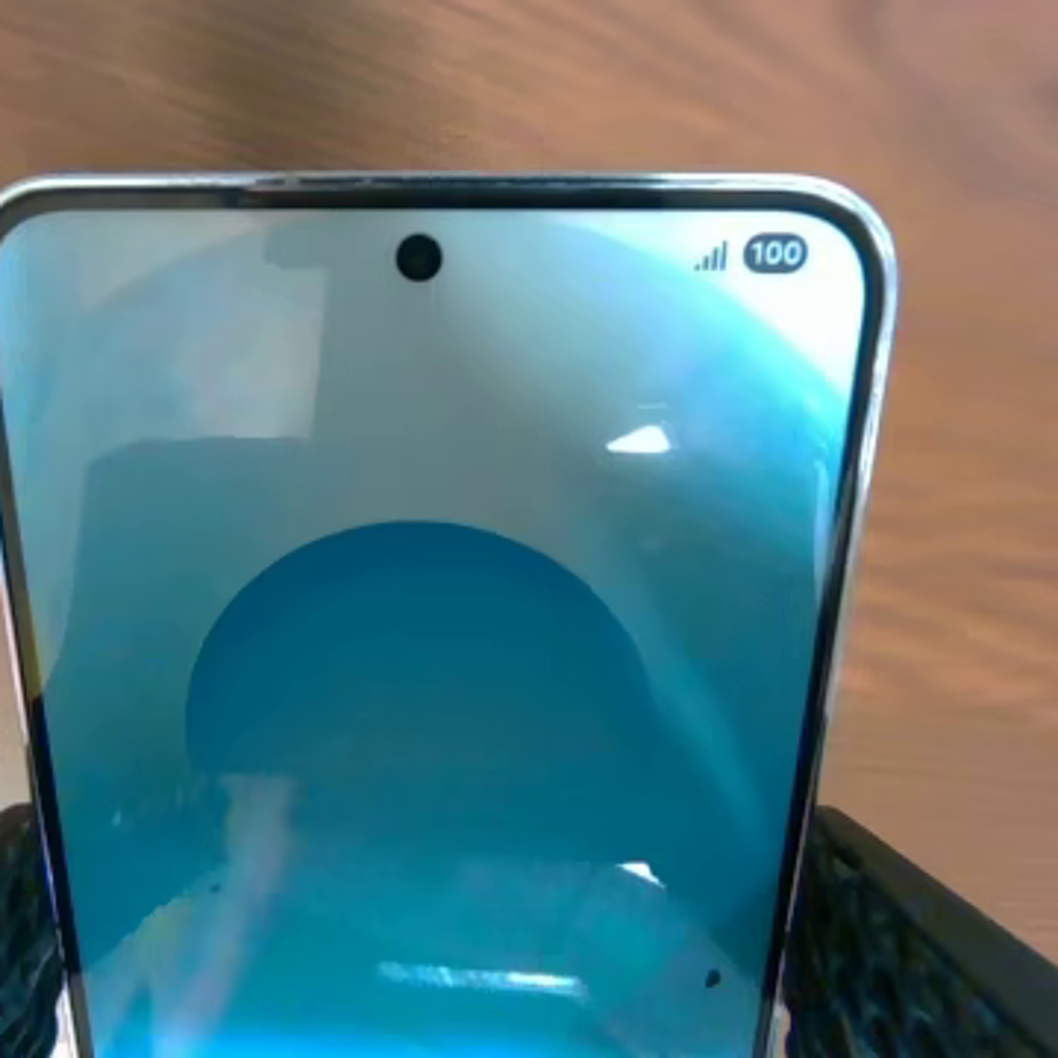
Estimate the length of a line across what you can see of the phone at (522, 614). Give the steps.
Physical size ≈ 6.9 cm
Edge pixels: (7, 614), (841, 614)
Size in pixels = 841 − 7 = 834 px
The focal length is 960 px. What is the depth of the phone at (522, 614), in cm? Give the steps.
Depth = focal length × physical size / size in pixels = 960 × 6.9 / 834 = 7.9 cm
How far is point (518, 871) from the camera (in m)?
0.086
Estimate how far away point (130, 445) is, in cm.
7.5
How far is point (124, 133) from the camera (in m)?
0.261
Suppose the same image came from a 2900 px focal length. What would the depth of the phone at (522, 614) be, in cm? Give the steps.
Depth = focal length × physical size / size in pixels = 2900 × 6.9 / 834 = 24.0 cm
